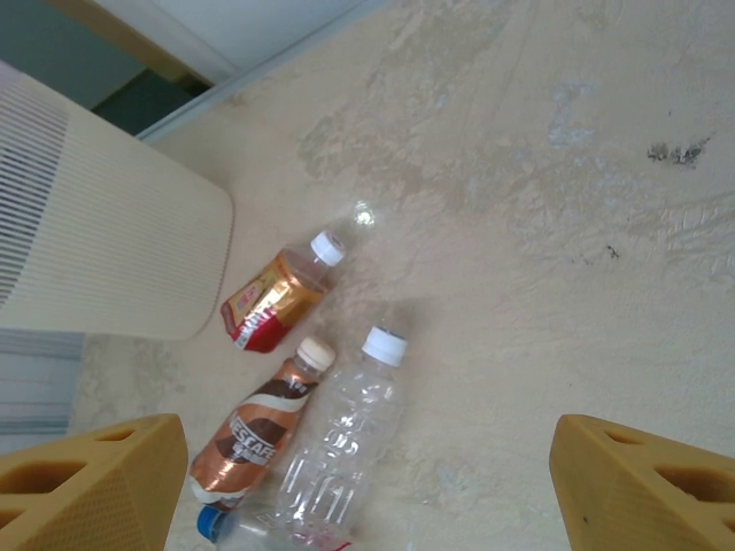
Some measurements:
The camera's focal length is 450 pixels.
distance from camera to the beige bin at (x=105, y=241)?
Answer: Looks like 41.7 centimeters.
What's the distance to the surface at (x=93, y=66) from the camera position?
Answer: Maybe 290.9 centimeters.
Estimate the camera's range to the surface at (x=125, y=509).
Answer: The depth is 7.4 centimeters.
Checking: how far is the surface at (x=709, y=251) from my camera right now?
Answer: Close to 26.8 centimeters.
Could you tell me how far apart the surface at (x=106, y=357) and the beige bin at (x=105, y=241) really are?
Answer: About 31.3 centimeters apart.
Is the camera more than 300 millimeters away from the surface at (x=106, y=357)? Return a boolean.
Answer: True
